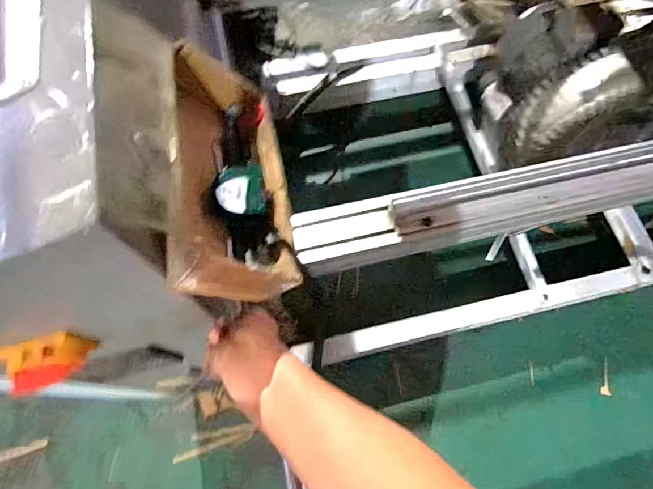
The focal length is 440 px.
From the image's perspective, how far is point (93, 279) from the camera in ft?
1.472

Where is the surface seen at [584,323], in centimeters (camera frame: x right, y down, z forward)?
(75.7, 23.1, 127.0)

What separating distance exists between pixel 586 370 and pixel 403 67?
113.6cm

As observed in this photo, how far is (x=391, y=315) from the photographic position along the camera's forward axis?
124.9cm

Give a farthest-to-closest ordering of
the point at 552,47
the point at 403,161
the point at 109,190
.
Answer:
the point at 403,161 > the point at 552,47 > the point at 109,190

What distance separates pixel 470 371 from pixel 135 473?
0.970 meters

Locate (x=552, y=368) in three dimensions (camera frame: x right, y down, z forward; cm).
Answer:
(66.6, 36.5, 127.3)

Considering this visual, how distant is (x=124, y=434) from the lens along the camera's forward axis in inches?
47.25

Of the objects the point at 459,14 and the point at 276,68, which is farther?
the point at 459,14

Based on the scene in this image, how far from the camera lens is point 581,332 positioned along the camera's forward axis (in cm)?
127.1

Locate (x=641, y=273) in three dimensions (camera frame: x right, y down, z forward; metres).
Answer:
(0.877, 0.082, 1.200)

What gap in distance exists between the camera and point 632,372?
1.286 metres

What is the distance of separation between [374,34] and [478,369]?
1.360 meters

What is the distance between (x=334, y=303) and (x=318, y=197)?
462 millimetres

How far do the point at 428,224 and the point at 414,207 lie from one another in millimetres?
37

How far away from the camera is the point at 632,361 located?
1.290 meters

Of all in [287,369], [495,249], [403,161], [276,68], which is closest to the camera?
[287,369]

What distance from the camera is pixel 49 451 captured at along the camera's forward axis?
116.1 cm

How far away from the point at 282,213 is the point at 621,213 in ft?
3.843

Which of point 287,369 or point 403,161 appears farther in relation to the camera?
point 403,161

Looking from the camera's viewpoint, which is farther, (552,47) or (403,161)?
(403,161)

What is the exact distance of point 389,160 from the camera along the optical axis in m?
1.609

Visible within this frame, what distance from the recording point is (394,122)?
1.616 meters
